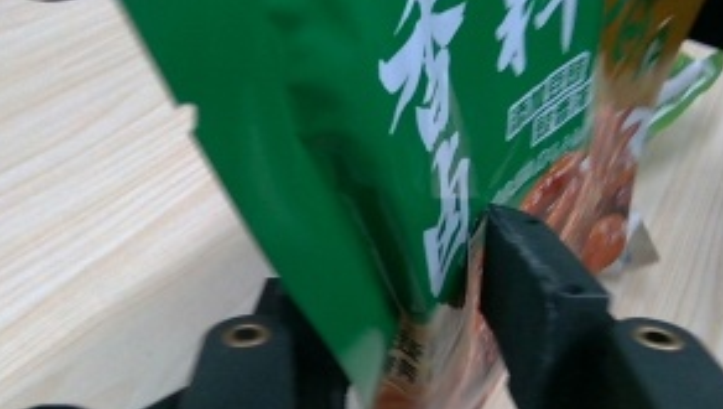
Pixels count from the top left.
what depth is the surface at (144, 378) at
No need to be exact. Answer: Maybe 188 mm.
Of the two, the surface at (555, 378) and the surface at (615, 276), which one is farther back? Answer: The more distant is the surface at (615, 276).
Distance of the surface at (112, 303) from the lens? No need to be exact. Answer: Its depth is about 209 mm.
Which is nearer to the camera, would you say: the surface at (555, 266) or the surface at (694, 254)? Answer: It's the surface at (555, 266).
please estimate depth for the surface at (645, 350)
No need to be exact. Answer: Depth: 65 mm.
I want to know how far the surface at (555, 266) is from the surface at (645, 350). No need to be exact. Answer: Around 17 mm.
